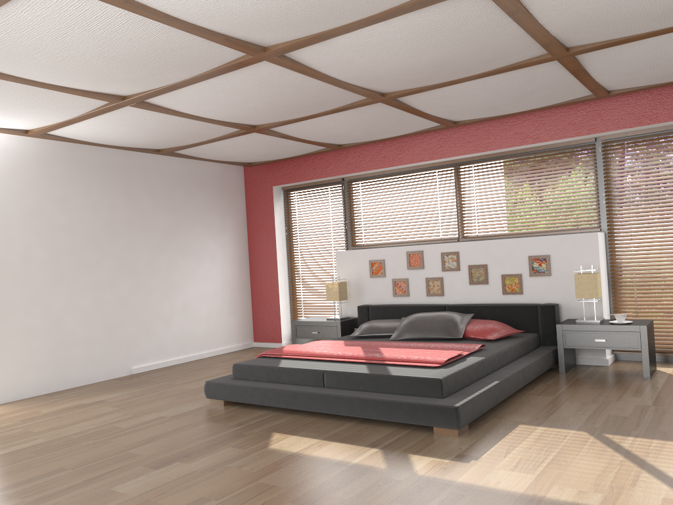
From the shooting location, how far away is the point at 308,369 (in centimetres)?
427

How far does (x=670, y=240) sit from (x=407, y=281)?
2.53 m

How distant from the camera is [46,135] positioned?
5.25 meters

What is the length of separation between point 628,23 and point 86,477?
3944 mm

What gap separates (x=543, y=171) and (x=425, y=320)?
1.91m

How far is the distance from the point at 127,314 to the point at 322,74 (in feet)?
12.0

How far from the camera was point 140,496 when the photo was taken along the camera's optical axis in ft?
9.36

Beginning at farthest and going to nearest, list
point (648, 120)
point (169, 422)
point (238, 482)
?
point (648, 120) > point (169, 422) > point (238, 482)

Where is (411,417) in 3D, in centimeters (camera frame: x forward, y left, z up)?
(361, -46, -102)

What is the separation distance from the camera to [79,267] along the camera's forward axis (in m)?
5.86

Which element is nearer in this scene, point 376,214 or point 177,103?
point 177,103

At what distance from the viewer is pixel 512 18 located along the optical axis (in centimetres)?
321

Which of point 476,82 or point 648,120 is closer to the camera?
point 476,82

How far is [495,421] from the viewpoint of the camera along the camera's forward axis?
3.74 m

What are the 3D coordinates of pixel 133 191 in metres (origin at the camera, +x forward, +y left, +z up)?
(6.43, 2.24, 0.67)

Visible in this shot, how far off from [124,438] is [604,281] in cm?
425

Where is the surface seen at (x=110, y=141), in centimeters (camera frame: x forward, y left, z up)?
(547, 212, 105)

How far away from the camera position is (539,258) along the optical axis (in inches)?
218

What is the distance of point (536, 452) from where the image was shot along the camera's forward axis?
3119mm

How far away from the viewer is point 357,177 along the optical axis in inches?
276

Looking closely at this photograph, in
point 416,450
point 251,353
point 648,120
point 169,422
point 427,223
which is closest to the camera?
point 416,450

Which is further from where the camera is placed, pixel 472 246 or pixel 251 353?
pixel 251 353

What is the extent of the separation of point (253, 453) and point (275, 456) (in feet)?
0.52
